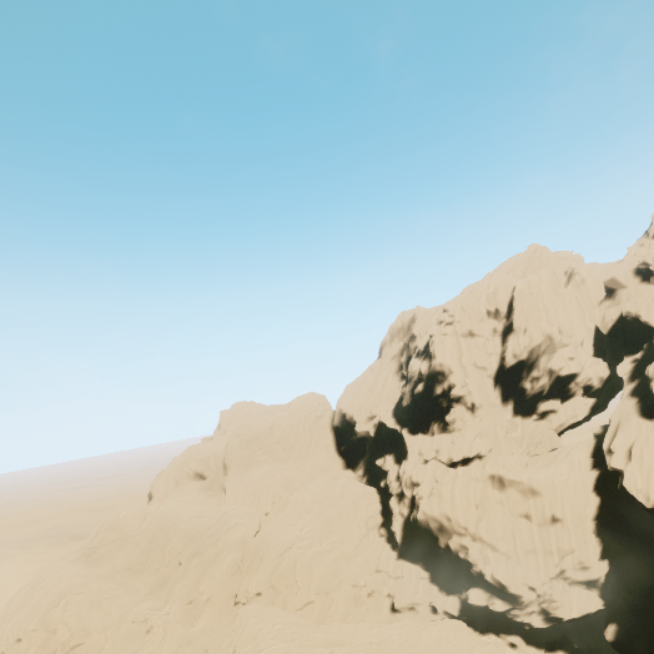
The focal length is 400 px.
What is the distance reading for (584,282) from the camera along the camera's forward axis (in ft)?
195

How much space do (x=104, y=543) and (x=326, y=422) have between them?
4041 centimetres

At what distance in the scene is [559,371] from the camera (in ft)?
172

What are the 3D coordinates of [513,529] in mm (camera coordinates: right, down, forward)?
(19976, 21874, 43804)

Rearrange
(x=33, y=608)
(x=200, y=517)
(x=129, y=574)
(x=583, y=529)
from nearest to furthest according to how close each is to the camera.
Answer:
1. (x=583, y=529)
2. (x=33, y=608)
3. (x=129, y=574)
4. (x=200, y=517)

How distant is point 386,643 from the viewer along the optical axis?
113ft

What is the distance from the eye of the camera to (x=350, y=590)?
163 ft

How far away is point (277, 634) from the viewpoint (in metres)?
29.5

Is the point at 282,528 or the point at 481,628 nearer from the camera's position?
the point at 481,628

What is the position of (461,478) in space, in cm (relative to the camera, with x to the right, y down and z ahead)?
(1530, 1746, 4645)

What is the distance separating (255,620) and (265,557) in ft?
67.3

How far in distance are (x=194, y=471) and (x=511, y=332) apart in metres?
59.5

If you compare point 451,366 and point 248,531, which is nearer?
point 451,366

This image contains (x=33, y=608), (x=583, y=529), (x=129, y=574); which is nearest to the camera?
(x=583, y=529)

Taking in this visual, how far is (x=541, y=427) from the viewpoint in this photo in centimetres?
5416

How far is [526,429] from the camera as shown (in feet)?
178

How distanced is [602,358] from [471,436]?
23204 mm

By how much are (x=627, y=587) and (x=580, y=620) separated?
29.2ft

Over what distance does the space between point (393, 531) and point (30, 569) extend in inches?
2684

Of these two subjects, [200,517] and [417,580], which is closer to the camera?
[417,580]

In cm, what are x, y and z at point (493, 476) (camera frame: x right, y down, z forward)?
(1834, 1657, 4494)

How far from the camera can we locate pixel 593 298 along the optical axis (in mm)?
59490

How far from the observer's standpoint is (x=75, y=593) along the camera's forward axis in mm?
45868
